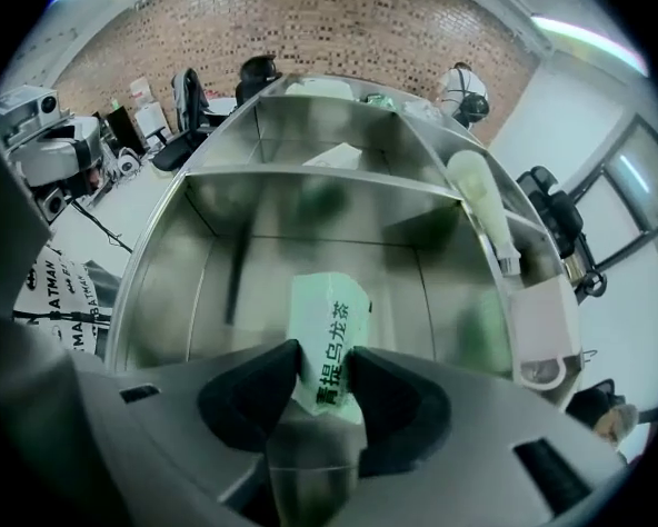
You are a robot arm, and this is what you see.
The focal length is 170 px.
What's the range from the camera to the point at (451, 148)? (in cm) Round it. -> Around 24 cm.
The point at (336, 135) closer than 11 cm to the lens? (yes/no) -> no
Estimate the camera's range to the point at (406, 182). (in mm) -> Approximately 122 mm.
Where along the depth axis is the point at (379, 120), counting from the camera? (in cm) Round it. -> That's 22 cm.
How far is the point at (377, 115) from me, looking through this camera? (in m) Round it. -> Close to 0.21 m.
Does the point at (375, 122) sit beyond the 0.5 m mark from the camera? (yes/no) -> no
